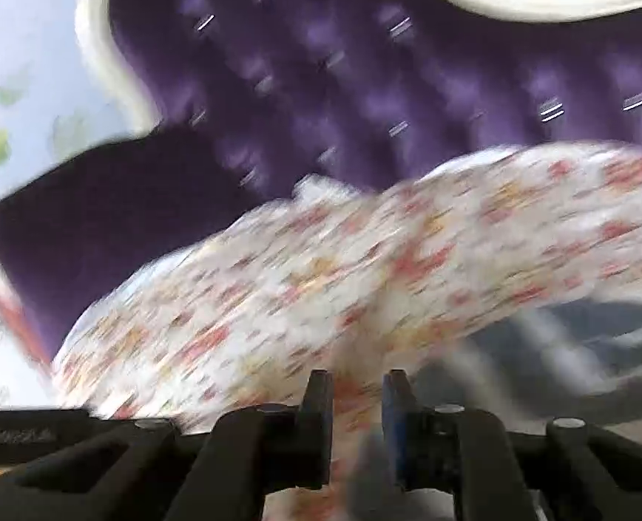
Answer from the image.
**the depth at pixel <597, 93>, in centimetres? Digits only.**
45.3

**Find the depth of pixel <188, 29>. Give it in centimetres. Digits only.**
67.5

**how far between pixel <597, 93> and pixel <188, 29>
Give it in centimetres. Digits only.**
51.1

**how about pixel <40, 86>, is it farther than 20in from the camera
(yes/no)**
yes

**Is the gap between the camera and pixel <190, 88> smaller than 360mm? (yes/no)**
no

